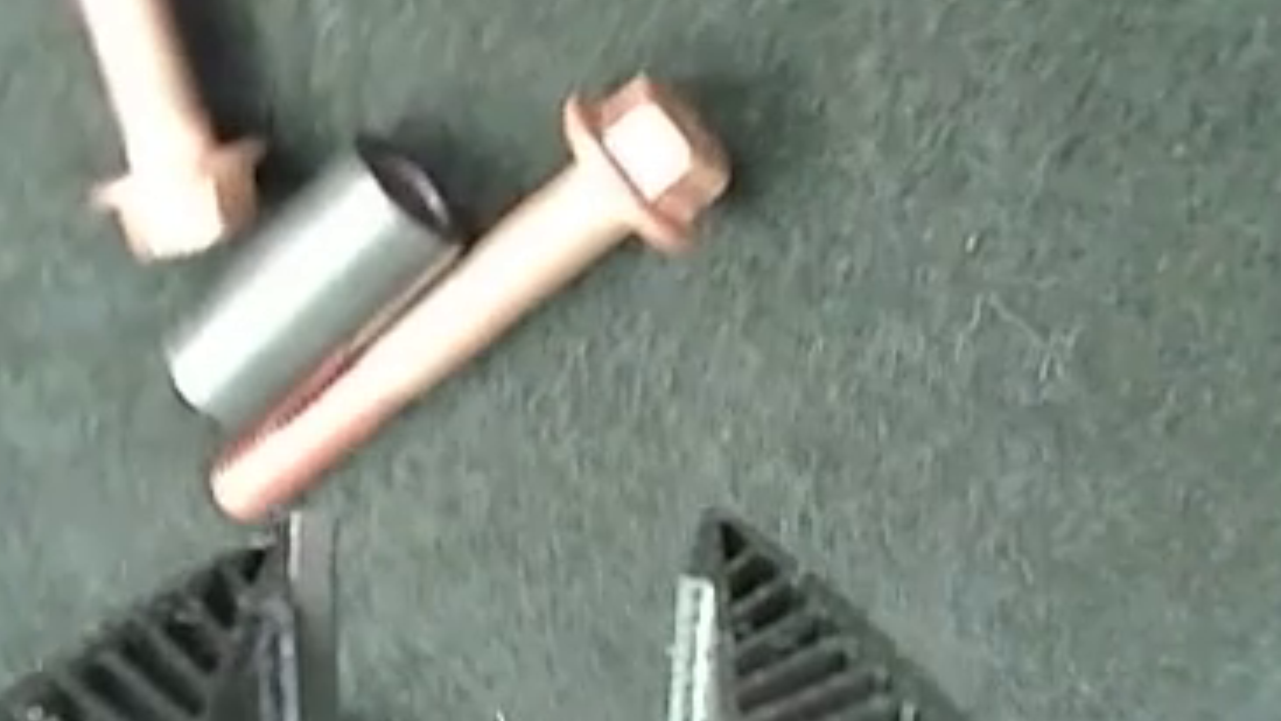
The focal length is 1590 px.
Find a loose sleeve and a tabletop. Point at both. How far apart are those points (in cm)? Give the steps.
Loose sleeve: pixel (306, 285), depth ≈ 16.6 cm
Tabletop: pixel (1188, 141), depth ≈ 16.8 cm
Gap in the image plane ≈ 9.4 cm
Depth gap = 16.8 − 16.6 = 0.2 cm
Straight-line distance = √(gap in the image plane² + depth gap²) = √(9.4² + 0.2²) = 9.4 cm
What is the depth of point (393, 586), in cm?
20.1
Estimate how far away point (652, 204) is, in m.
0.159
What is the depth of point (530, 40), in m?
0.171
